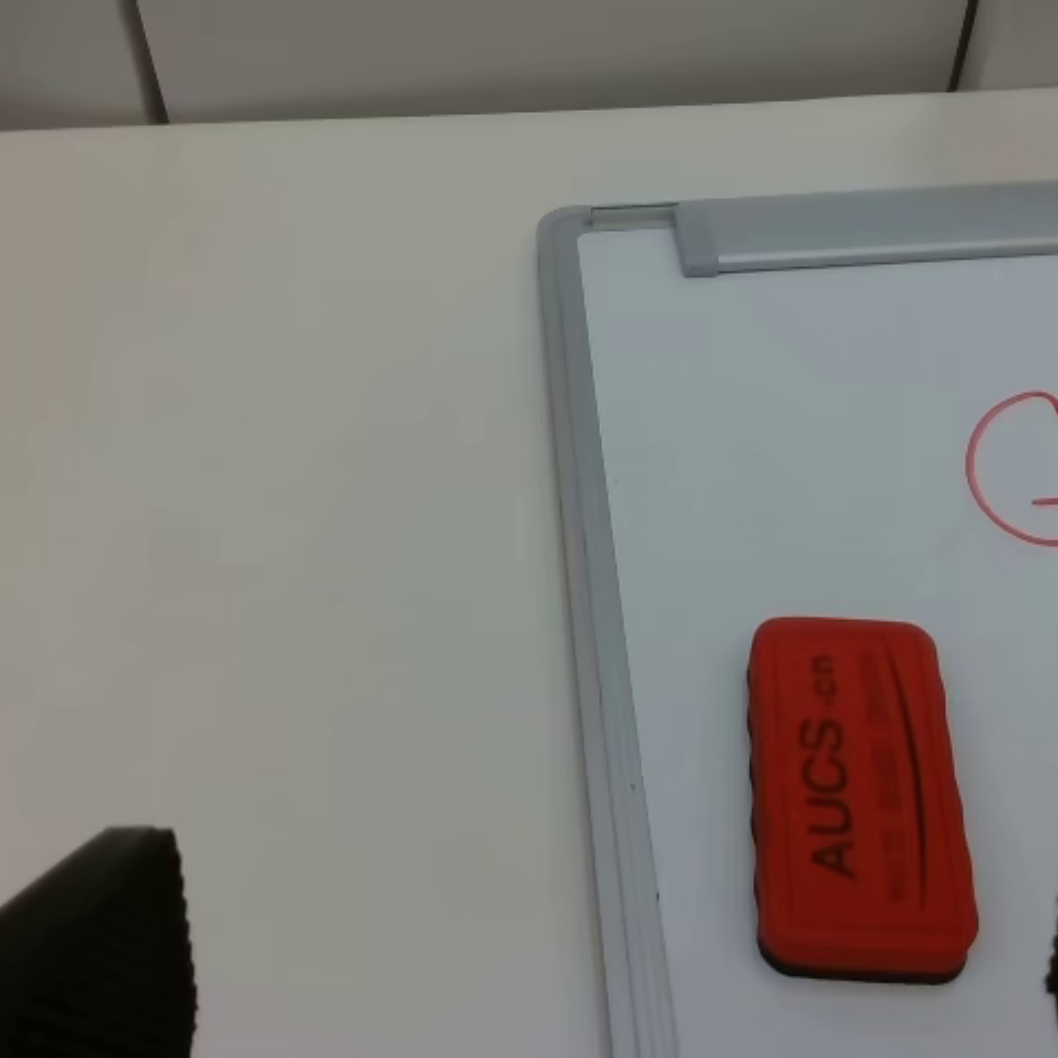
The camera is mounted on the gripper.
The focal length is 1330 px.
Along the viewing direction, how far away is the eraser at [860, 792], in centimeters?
37.5
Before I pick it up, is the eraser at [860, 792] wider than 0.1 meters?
no
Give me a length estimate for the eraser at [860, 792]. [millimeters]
109
